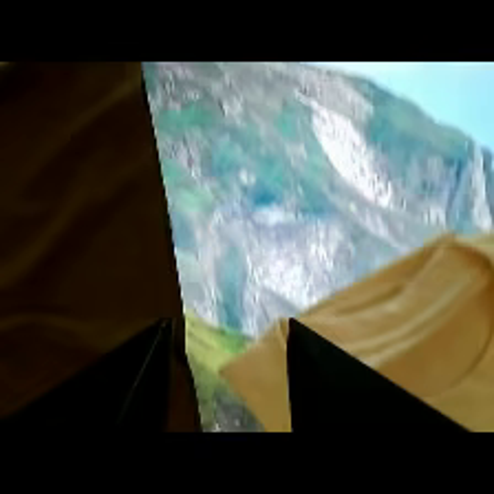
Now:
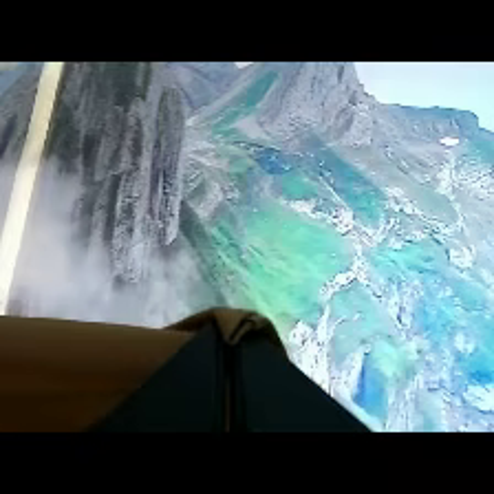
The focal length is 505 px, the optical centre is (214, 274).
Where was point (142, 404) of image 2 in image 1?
on the gripper
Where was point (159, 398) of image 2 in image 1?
on the gripper
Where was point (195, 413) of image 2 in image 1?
on the gripper
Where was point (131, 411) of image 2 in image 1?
on the gripper
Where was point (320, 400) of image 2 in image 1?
on the gripper
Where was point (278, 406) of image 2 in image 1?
on the gripper
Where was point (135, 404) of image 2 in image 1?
on the gripper
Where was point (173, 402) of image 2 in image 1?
on the gripper
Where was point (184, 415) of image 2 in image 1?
on the gripper
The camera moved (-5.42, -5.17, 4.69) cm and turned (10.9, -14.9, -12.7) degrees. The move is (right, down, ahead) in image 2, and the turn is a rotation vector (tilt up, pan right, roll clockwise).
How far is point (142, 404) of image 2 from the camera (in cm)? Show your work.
Match in image 1: it moves with the camera, so can't triangulate
Depth ≈ 10.6 cm
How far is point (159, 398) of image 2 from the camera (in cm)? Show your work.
Match in image 1: it moves with the camera, so can't triangulate
Depth ≈ 10.9 cm
